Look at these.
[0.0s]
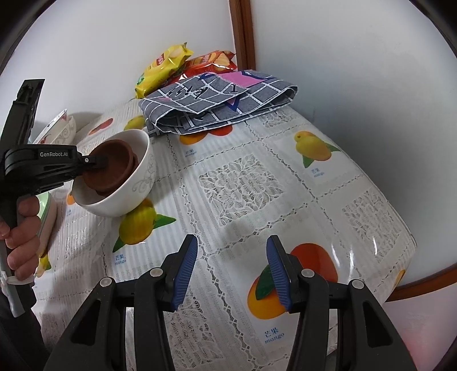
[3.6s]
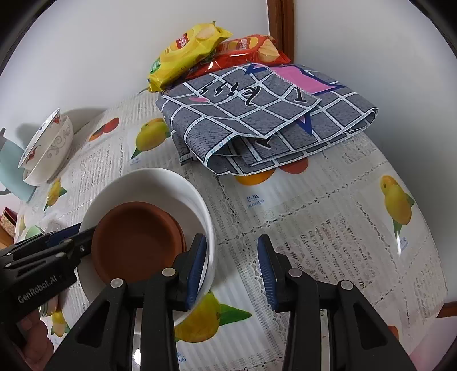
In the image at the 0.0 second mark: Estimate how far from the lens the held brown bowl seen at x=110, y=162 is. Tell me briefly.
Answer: Around 7.2 inches.
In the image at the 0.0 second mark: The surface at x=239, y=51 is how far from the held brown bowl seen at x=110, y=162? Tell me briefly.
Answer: roughly 22.2 inches
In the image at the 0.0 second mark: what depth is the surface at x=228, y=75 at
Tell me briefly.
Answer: 12.1 inches from the camera.
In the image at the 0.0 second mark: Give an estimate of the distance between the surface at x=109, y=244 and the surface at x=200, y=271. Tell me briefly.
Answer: About 4.7 inches, straight-line.
